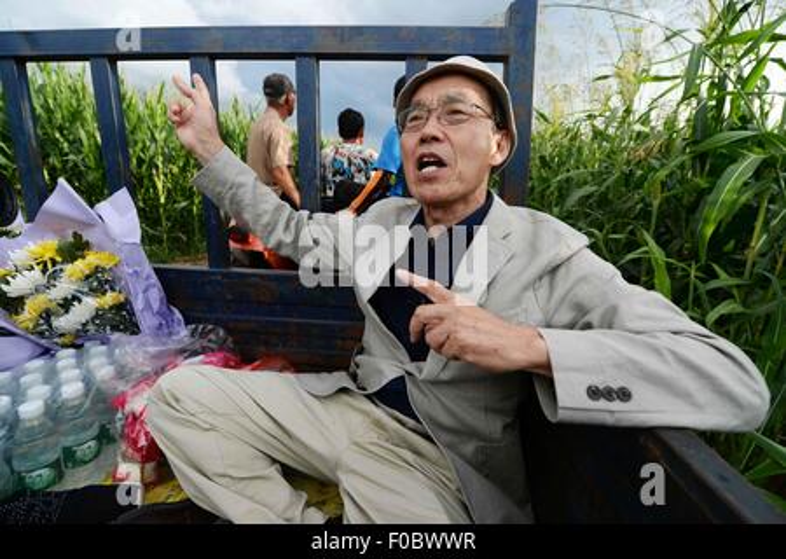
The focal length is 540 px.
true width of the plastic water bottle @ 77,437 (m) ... 0.069
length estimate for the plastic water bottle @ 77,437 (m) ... 0.195
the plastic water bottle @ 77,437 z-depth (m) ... 1.012
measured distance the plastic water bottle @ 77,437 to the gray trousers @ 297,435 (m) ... 0.480
